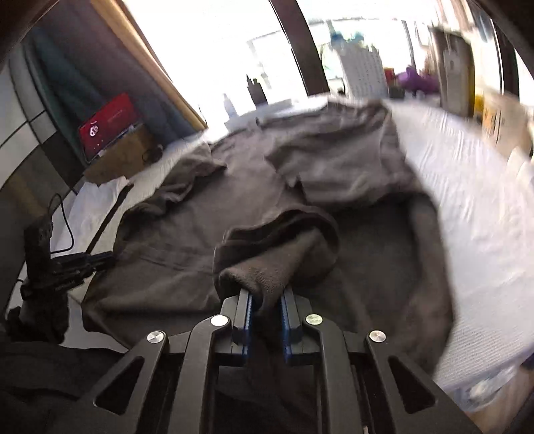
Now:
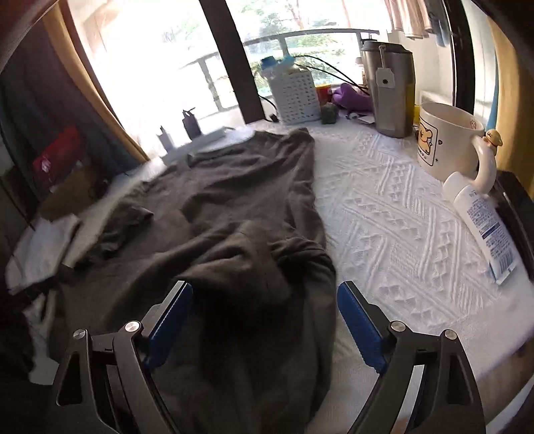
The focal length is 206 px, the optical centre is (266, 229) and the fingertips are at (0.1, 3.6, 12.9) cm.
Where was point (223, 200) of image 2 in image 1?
[314, 151]
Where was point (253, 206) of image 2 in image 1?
[347, 157]
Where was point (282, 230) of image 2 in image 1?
[382, 174]
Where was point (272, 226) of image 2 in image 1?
[371, 174]
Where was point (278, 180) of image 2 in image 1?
[365, 139]
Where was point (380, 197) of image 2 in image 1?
[459, 163]
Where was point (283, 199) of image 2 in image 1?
[376, 153]
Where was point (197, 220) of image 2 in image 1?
[287, 167]
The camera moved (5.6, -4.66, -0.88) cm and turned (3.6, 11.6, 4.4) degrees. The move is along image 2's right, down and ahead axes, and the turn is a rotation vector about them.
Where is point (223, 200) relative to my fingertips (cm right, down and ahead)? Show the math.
In image 1: (314, 151)
Lens distortion: too large to triangulate
Depth ≈ 26.3 cm
Right of the camera = (x - centre x) × depth / focal length = (223 - 266) × 26.3 / 206 = -5.5 cm
Down from the camera = (y - centre y) × depth / focal length = (200 - 229) × 26.3 / 206 = -3.7 cm
Offset = (right, down, depth) - fingertips = (-5.5, -3.7, 26.3) - (0.1, 3.6, 12.9) = (-5.6, -7.3, 13.4) cm
If I closed now, would that point be between the fingertips? no
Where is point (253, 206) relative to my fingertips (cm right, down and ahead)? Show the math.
In image 1: (347, 157)
Lens distortion: too large to triangulate
Depth ≈ 24.0 cm
Right of the camera = (x - centre x) × depth / focal length = (253 - 266) × 24.0 / 206 = -1.5 cm
Down from the camera = (y - centre y) × depth / focal length = (206 - 229) × 24.0 / 206 = -2.7 cm
Offset = (right, down, depth) - fingertips = (-1.5, -2.7, 24.0) - (0.1, 3.6, 12.9) = (-1.6, -6.3, 11.1) cm
If I closed now, would that point be between the fingertips? no
